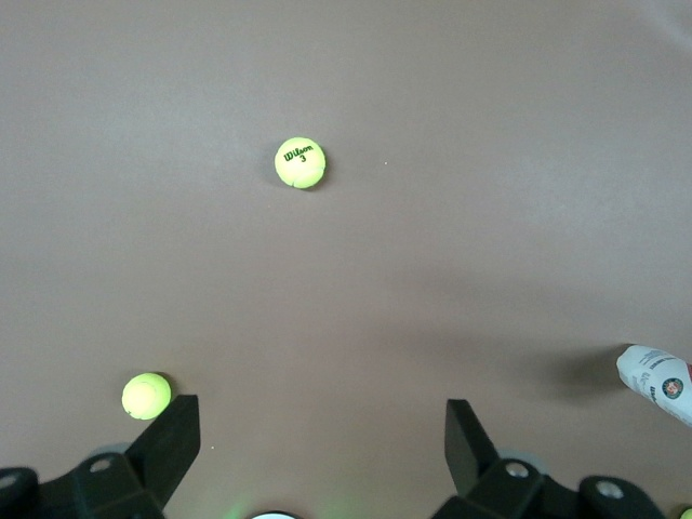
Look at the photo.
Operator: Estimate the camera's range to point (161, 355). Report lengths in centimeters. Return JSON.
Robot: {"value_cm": 66.0}
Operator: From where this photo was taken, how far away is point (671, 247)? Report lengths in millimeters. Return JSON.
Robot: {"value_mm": 642}
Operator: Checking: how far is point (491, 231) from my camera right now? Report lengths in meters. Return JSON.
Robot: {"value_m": 0.636}
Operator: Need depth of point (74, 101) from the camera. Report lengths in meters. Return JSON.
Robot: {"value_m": 0.603}
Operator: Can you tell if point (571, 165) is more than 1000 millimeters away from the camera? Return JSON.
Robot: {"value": false}
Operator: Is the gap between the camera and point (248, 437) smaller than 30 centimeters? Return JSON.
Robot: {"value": false}
